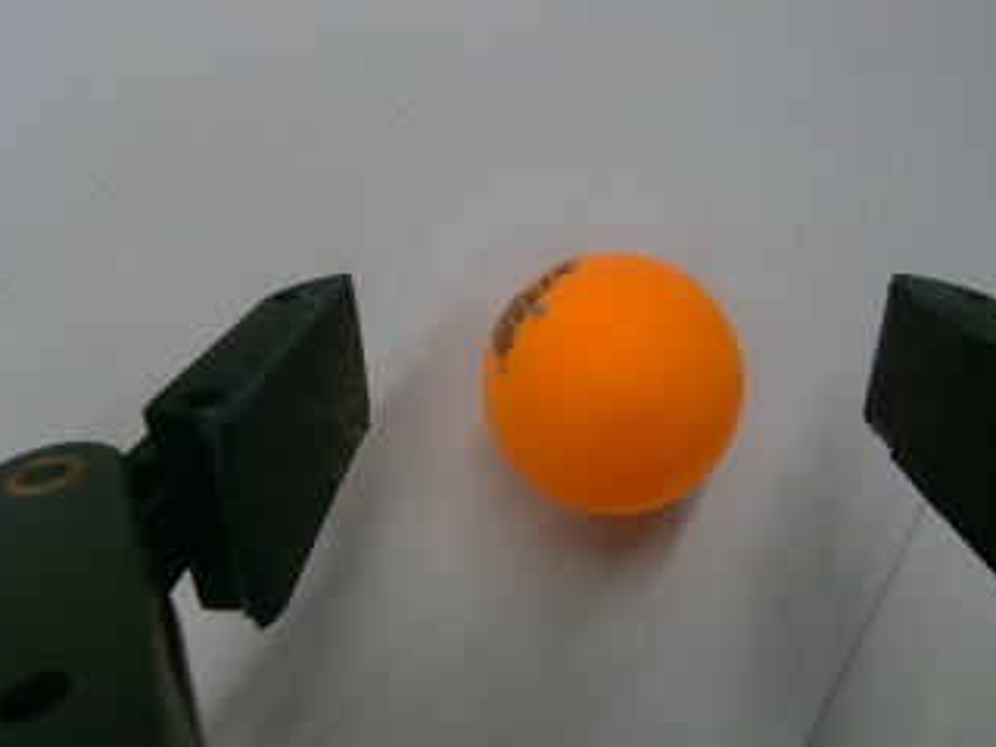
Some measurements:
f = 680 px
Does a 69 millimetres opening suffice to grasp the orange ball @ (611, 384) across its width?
yes
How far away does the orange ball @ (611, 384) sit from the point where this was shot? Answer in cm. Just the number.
8.8
